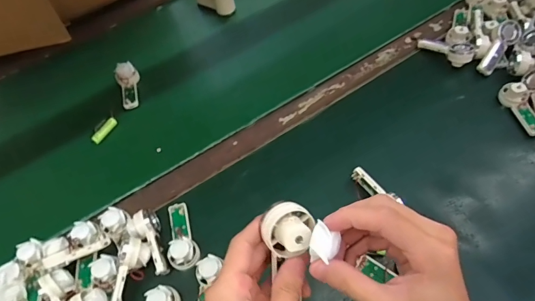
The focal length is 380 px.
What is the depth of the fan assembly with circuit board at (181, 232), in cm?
51.2
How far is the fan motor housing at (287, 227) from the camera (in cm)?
28.4
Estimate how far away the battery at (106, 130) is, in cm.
63.6
